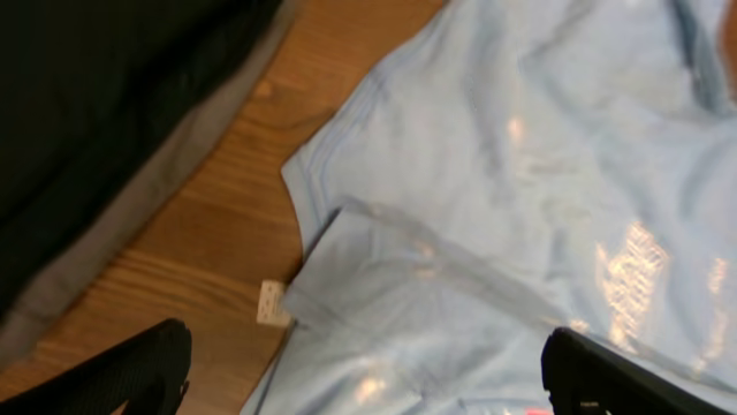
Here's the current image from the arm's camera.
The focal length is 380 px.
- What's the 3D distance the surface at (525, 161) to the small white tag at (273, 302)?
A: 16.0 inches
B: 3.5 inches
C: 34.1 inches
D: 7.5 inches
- D: 7.5 inches
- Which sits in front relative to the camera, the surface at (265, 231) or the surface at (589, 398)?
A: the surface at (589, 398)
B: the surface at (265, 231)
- A: the surface at (589, 398)
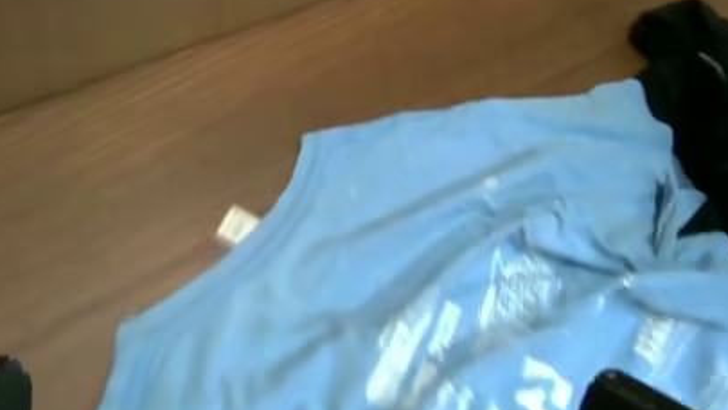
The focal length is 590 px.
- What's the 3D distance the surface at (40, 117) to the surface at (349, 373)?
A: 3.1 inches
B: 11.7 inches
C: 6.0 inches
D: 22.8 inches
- B: 11.7 inches
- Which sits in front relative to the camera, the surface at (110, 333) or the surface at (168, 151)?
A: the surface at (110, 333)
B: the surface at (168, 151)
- A: the surface at (110, 333)
